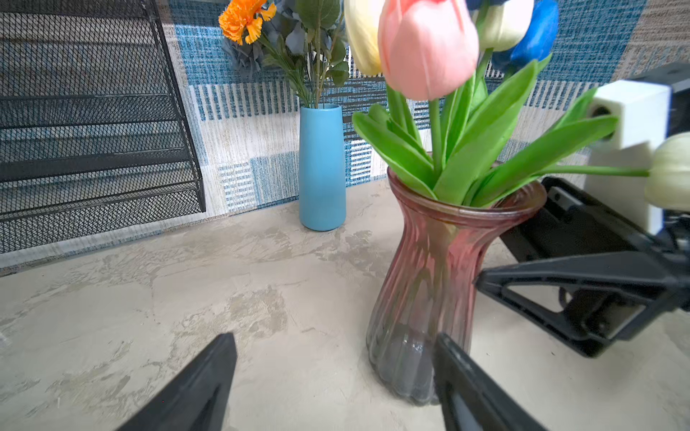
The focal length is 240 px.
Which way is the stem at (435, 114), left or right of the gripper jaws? It's right for the stem at (435, 114).
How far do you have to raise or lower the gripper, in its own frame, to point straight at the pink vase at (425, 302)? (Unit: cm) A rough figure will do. Move 6 centimetres down.
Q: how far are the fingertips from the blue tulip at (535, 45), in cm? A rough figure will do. I'd put it at 20 centimetres.
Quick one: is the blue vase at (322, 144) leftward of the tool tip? Yep
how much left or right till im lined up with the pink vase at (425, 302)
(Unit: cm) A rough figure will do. Approximately 8 centimetres to the right.
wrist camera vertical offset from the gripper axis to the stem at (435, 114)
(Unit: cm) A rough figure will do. Approximately 7 centimetres up.
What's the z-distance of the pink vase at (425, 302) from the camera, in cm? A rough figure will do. Approximately 19 centimetres.
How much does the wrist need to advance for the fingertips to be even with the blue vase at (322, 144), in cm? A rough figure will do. 35 centimetres along the approach axis.
